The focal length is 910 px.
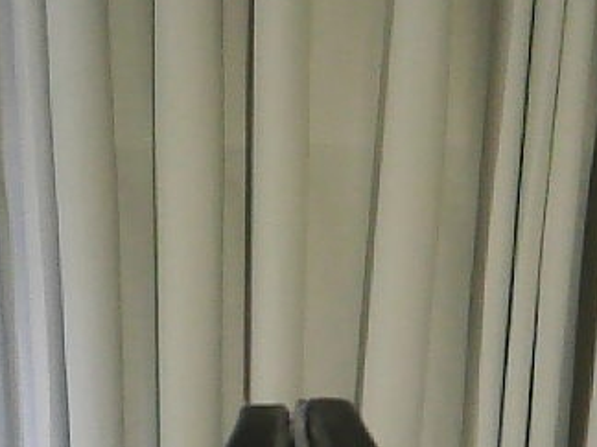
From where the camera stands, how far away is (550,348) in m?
1.100

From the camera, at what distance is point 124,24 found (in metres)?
1.010

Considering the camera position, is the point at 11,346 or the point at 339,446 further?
the point at 11,346

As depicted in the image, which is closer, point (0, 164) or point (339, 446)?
point (339, 446)

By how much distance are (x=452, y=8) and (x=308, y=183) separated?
25.7 cm

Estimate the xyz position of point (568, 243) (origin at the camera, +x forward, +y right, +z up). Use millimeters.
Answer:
(1077, 318, -24)

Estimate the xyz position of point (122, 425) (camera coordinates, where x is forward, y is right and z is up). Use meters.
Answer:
(1.129, -0.216, -0.251)

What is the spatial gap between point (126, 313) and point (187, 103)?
0.916ft

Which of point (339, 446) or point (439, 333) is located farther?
point (439, 333)

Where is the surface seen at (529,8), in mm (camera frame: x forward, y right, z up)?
(1018, 256, 238)

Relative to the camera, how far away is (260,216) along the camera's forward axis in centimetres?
102.9

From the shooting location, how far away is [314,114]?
1.067 m

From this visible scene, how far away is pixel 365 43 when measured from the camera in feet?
3.431

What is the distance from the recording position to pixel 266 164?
1016mm

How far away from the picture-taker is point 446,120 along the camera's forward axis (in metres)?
1.051

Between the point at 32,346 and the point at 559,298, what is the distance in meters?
0.621

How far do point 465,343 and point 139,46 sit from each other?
1.748ft

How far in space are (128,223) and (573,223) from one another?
523 mm

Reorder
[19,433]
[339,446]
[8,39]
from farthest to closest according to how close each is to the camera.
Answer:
[19,433] > [8,39] > [339,446]

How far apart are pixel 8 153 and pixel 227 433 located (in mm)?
441

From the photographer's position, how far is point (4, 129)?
1003 millimetres

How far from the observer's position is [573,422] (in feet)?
3.746

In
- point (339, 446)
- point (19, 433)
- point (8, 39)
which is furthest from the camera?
point (19, 433)
